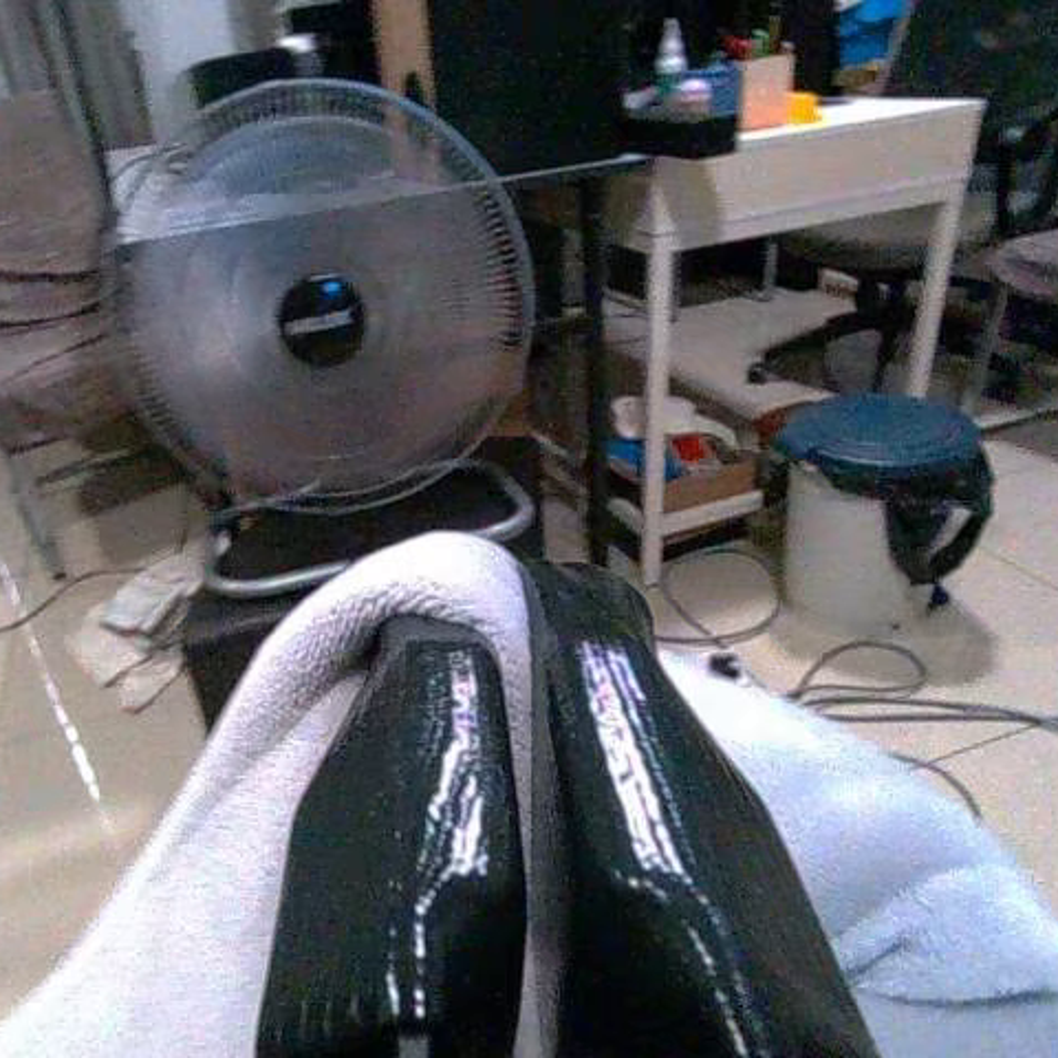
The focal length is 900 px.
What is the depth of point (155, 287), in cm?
92.6
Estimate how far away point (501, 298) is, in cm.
96.7
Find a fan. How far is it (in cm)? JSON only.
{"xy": [325, 287], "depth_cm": 91.8}
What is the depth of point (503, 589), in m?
0.09
